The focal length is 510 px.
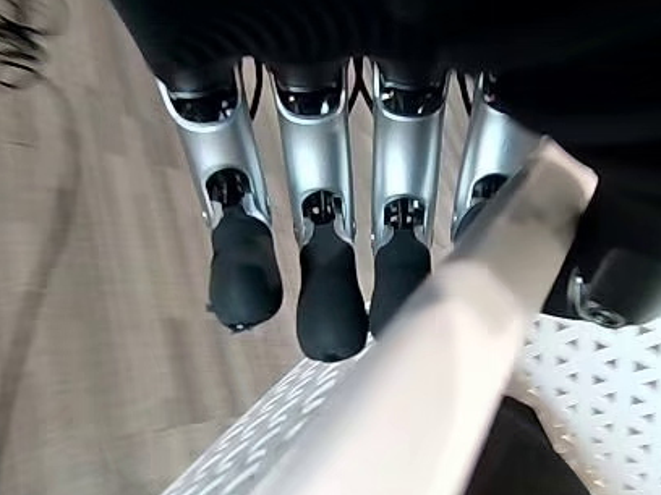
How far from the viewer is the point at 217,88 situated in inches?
4.01

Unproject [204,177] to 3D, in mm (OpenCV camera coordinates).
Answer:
(-28, -15, 119)

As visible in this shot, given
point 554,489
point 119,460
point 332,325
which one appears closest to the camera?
point 332,325

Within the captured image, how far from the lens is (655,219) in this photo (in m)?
0.076

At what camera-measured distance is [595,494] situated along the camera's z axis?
215mm

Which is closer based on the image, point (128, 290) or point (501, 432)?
point (501, 432)

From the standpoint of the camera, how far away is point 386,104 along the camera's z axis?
10.2 centimetres

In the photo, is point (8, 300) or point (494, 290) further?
point (8, 300)

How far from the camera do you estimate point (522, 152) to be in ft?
0.331

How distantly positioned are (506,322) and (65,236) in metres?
0.861

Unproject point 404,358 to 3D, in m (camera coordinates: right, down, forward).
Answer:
(0.010, 0.015, 0.068)

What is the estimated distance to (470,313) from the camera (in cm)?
7.6

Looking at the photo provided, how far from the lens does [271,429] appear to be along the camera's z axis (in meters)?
0.182

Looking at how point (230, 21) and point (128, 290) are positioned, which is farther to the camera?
point (128, 290)

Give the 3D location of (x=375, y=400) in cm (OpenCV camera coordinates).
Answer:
(0.6, 2.0, 6.4)

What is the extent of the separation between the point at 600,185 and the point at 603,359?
13.7 cm

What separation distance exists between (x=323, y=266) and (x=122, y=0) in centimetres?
6.6

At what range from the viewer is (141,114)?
1.076 meters

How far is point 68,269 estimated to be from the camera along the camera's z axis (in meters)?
0.794

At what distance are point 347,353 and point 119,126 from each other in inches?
40.01

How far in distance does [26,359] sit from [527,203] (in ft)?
2.444

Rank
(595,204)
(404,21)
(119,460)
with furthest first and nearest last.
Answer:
(119,460) > (595,204) > (404,21)

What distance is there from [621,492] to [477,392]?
196 mm
